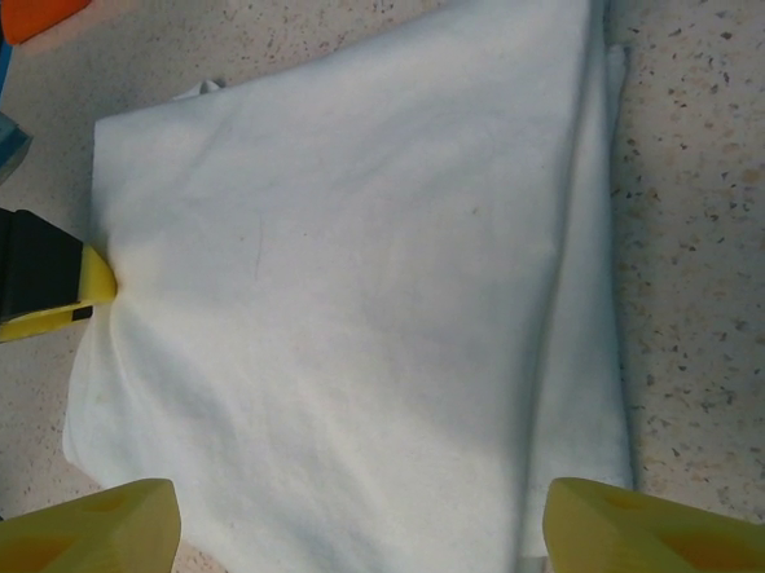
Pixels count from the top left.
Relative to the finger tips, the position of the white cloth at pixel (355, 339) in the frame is higher.
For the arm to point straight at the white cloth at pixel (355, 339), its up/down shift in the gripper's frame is 27 millimeters down.
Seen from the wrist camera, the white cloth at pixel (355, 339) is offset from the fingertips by 1 millimeter left.
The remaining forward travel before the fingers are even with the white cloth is 112 millimeters.
